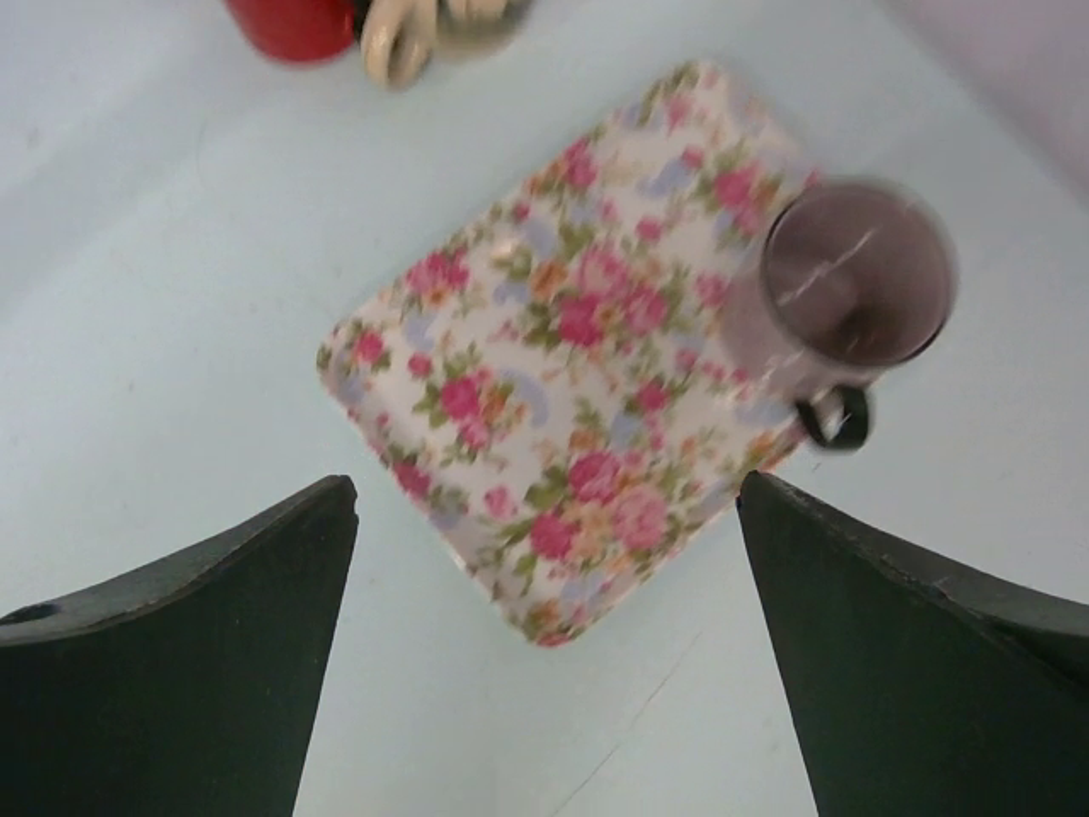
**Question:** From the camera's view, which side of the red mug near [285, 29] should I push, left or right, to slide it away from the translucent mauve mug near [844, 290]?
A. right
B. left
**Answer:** A. right

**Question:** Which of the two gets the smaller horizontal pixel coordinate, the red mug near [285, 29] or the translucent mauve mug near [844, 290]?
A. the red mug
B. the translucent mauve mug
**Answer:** A. the red mug

